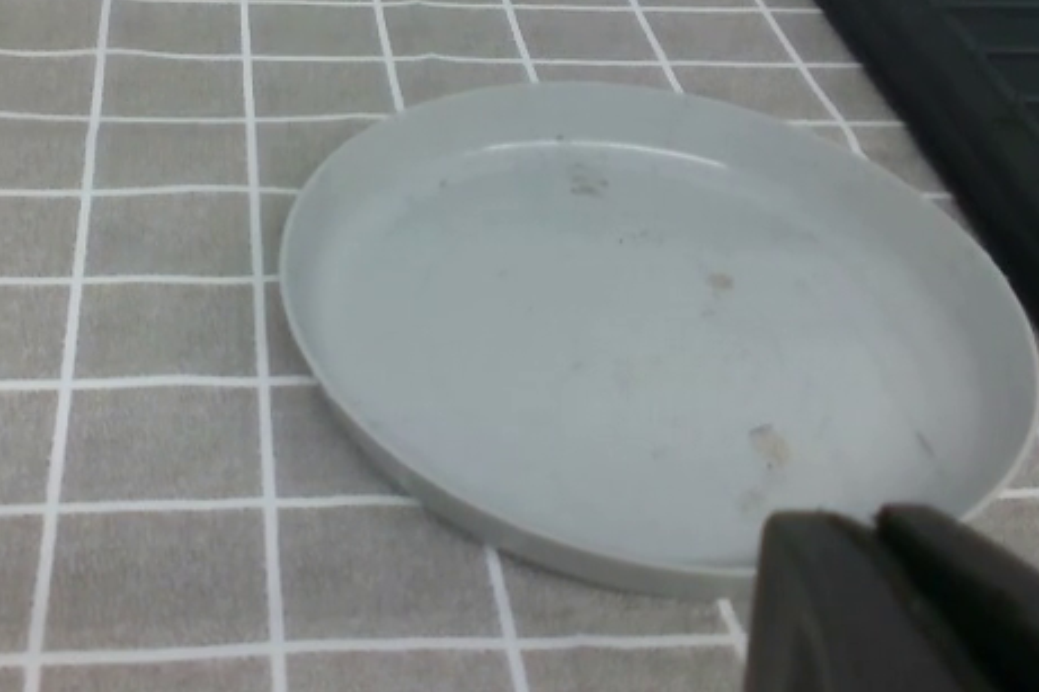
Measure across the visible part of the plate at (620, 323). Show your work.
Actual size ≈ 19.1 cm
Opposite edges: (279, 266), (1035, 418)
Apparent size = √((1035 − 279)² + (418 − 266)²) = 771 px
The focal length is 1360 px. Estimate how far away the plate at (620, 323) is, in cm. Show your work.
Depth = focal length × actual size / apparent size = 1360 × 19.1 / 771 = 33.7 cm
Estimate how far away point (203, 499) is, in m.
0.32
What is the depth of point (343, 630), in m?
0.29
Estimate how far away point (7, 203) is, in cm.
40.0
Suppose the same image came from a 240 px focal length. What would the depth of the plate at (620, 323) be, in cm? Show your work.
Depth = focal length × actual size / apparent size = 240 × 19.1 / 771 = 5.9 cm
